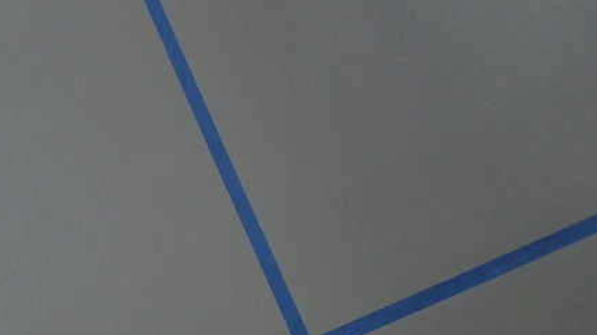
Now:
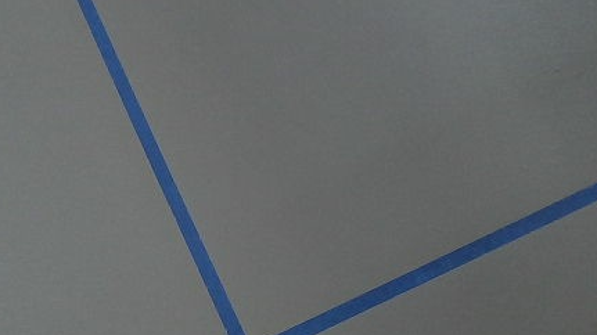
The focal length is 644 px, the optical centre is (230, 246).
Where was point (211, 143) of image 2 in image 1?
[272, 126]
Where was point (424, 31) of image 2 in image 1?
[501, 9]
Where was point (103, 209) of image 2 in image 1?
[159, 193]
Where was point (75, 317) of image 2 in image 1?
[130, 303]
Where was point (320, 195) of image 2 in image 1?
[387, 182]
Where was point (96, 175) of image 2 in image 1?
[152, 157]
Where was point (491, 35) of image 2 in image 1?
[574, 14]
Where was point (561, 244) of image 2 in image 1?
out of view
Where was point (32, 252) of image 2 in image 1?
[86, 236]
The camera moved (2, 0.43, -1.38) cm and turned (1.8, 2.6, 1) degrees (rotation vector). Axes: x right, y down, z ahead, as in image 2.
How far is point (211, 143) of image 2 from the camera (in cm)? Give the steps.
Same point in image 1: (272, 126)
Lens distortion: small
Without the rotation = (272, 126) rotated by (-1.8, -2.6, -1) degrees = (241, 147)
Parallax in x = 241 − 211 = 30 px
Pixels from centre = 241 − 230 = 11 px
Depth = (focal length × move right − pixels from centre × move ahead) ÷ parallax = (644 × 2 − 11 × (-1.38)) ÷ 30 = (1288 − (-15.18)) ÷ 30 = 1303.18 ÷ 30 = 43.4 cm
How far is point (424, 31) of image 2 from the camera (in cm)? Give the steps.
Same point in image 1: (501, 9)
Lens distortion: small
Without the rotation = (501, 9) rotated by (-1.8, -2.6, -1) degrees = (461, 31)
Parallax in x = 461 − 424 = 37 px
Pixels from centre = 461 − 230 = 231 px
Depth = (focal length × move right − pixels from centre × move ahead) ÷ parallax = (644 × 2 − 231 × (-1.38)) ÷ 37 = (1288 − (-318.78)) ÷ 37 = 1606.78 ÷ 37 = 43.4 cm
